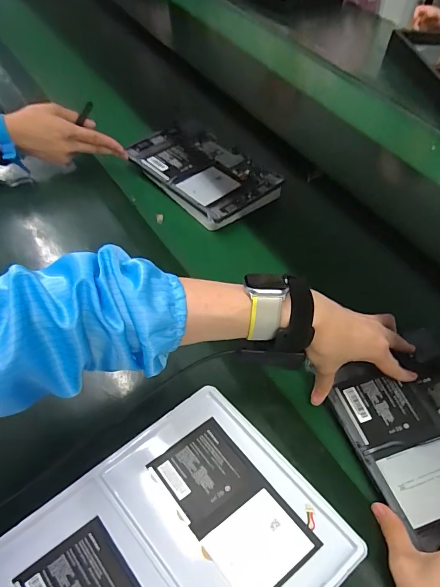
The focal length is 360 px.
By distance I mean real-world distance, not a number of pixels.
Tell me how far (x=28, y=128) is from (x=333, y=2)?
1.149 m

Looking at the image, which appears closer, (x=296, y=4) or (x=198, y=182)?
(x=198, y=182)

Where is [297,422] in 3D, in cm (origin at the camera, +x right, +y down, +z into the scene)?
(9.4, 16.4, 40.9)

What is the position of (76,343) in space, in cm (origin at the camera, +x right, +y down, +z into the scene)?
(-10.9, 4.6, 27.8)

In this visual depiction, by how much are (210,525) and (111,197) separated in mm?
551

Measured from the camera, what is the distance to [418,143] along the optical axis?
2.919ft

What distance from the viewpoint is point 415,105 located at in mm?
957

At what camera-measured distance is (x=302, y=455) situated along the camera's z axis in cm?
37.1

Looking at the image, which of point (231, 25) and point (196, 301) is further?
point (231, 25)

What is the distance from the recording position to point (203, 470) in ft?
1.137

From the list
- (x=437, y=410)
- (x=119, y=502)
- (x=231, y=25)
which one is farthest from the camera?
(x=231, y=25)

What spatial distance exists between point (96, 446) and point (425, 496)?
0.362 m

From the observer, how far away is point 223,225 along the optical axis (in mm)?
628

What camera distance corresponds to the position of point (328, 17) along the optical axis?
1.430 metres

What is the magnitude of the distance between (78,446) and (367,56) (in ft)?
5.251

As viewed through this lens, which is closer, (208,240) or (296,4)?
(208,240)

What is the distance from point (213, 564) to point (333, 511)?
0.429 ft

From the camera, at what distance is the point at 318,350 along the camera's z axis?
0.340 metres

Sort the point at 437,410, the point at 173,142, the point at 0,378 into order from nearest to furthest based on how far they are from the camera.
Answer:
the point at 0,378 < the point at 437,410 < the point at 173,142

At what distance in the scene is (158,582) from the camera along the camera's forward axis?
0.905 ft

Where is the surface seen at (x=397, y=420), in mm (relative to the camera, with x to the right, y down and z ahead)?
(200, 149, 377)

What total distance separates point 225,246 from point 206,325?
343mm

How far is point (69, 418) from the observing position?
0.405m
